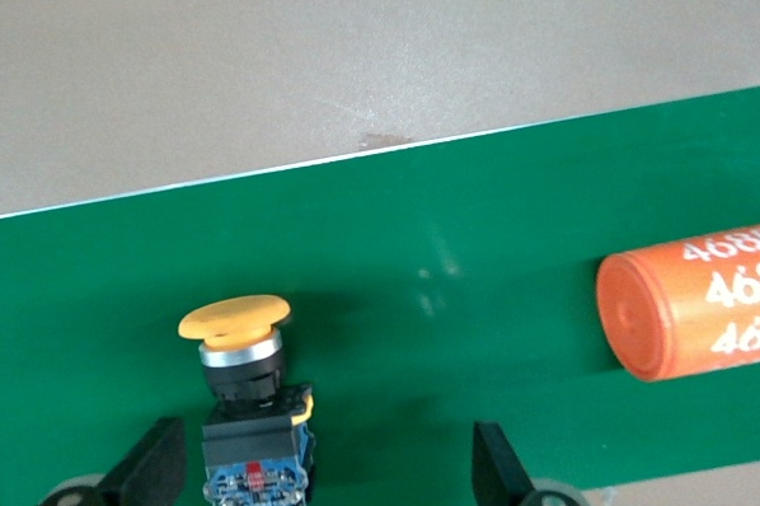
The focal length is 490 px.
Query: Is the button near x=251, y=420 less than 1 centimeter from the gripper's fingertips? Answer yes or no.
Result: No
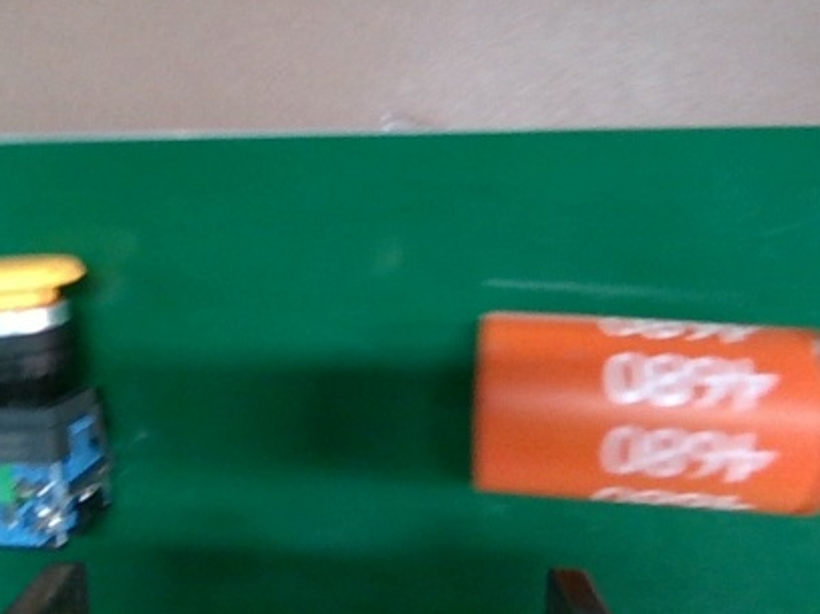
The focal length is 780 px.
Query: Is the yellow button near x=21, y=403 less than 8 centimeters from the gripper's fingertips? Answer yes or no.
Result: No
